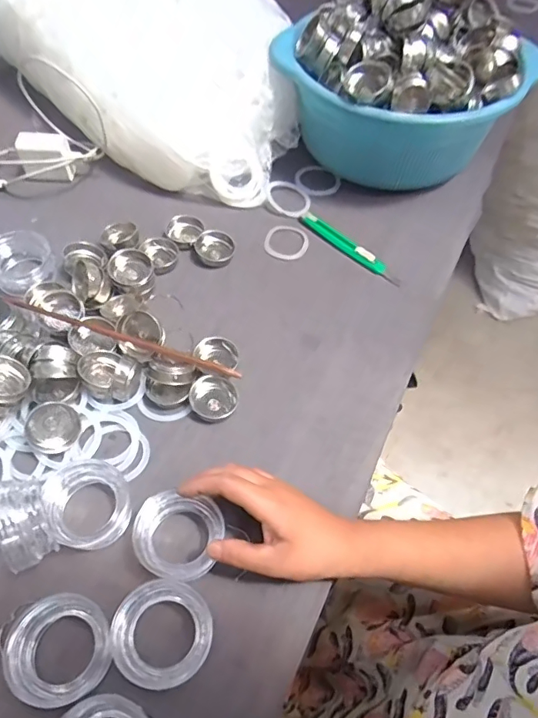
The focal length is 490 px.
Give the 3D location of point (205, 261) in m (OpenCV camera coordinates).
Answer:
(-0.073, -0.106, 0.567)

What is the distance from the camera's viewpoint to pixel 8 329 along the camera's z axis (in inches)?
18.20

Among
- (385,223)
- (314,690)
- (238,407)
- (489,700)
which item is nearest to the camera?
(489,700)

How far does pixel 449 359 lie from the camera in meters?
1.331

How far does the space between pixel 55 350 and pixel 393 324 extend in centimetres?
34.0

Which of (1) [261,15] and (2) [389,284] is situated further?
(1) [261,15]

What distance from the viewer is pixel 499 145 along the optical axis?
4.030ft

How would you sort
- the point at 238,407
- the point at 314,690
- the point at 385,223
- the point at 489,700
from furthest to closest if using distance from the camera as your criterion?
1. the point at 385,223
2. the point at 314,690
3. the point at 238,407
4. the point at 489,700

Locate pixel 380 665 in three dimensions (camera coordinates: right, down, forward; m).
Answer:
(0.103, 0.286, 0.435)

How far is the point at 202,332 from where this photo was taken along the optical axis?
509mm

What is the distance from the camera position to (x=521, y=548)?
0.336 m

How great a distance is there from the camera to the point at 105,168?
2.155 feet

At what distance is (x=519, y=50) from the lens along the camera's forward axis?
0.619 metres

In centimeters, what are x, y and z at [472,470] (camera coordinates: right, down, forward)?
(49.0, 27.5, 118.5)

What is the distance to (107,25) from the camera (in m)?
0.625

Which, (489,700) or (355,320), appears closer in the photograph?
(489,700)

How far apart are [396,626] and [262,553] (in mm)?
188

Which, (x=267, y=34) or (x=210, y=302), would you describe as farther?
(x=267, y=34)

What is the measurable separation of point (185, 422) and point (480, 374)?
1082 mm

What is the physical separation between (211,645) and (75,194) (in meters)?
0.551

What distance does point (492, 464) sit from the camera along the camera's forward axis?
46.89 inches

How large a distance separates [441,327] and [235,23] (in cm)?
96.2

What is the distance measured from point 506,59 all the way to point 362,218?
23.3 centimetres
